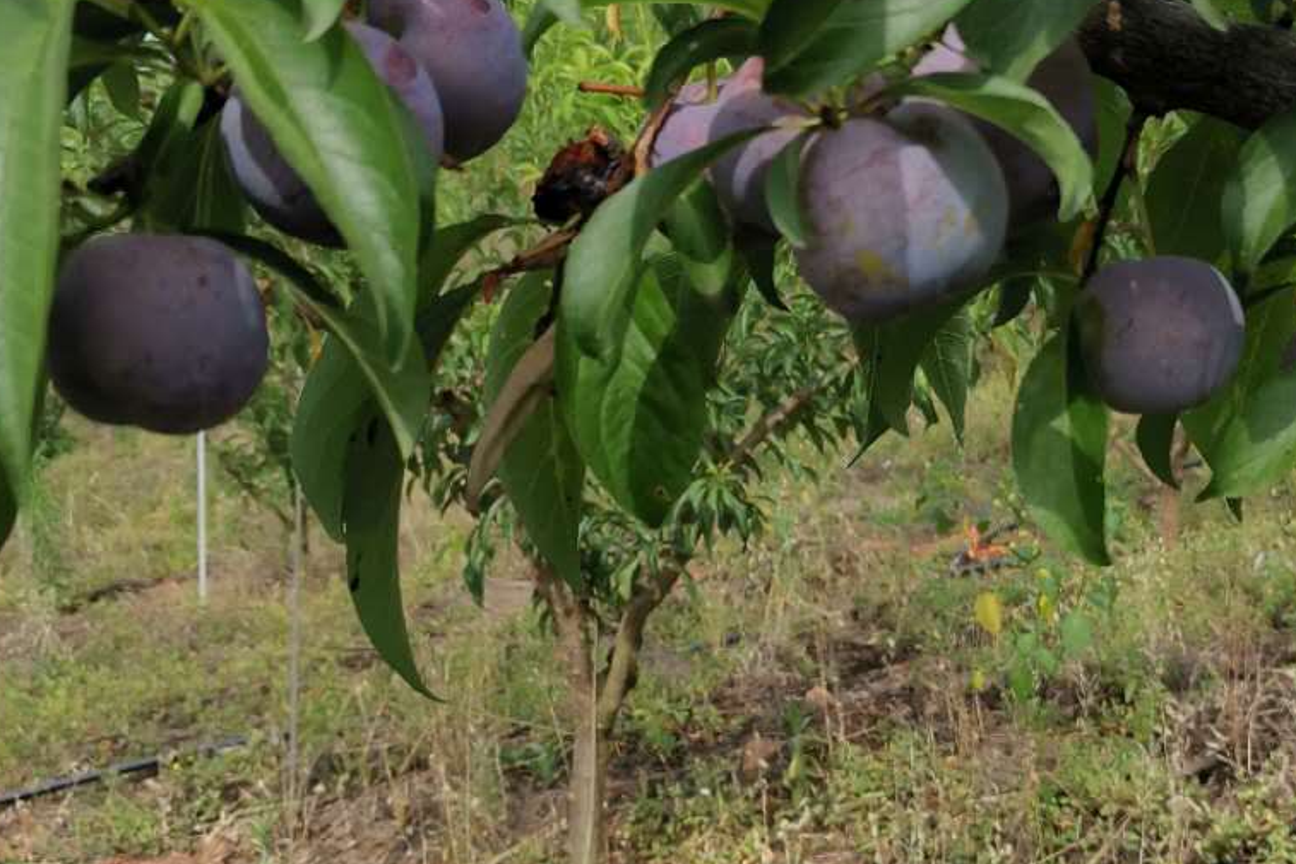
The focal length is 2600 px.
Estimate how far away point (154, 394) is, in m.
0.58
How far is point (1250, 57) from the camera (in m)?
0.70
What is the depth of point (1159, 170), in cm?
83.2
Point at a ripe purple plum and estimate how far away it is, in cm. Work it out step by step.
Pixel: (158, 334)
Edge pixels: (53, 317), (267, 351)
Size in pixels = √((267 - 53)² + (351 - 317)²) = 217 px
Physical size ≈ 4.9 cm
Distance from the camera = focal length · physical size / size in pixels = 2600 · 4.9 / 217 = 58.7 cm
